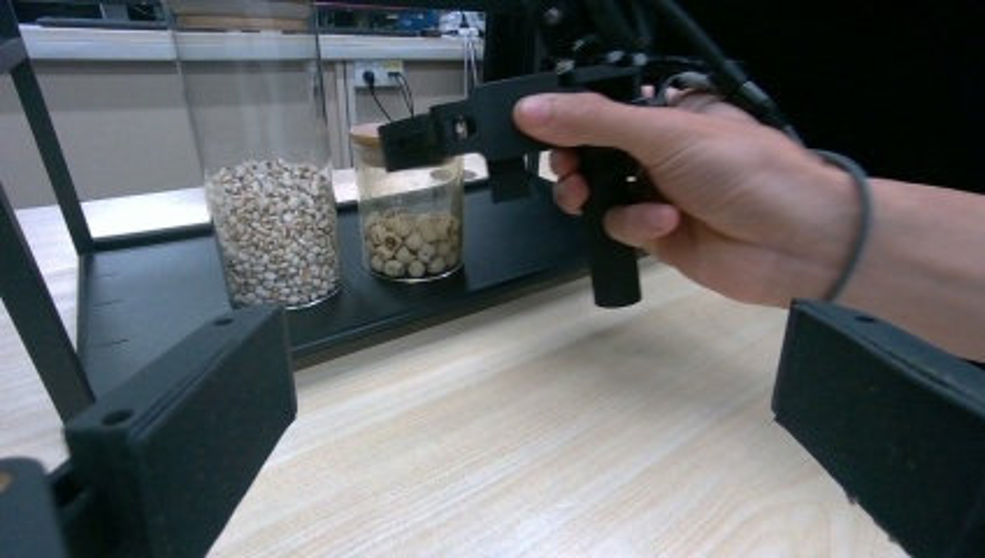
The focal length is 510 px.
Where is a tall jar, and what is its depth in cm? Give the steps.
Pixel: (247, 52)
Endpoints: (200, 158), (327, 143)
Apparent span = √((327 - 200)² + (158 - 143)²) = 128 px
Actual span ≈ 6.1 cm
Distance = focal length · actual span / apparent span = 510 · 6.1 / 128 = 24.3 cm
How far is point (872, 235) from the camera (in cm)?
19.0
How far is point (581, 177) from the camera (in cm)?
26.2
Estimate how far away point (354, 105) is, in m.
1.803
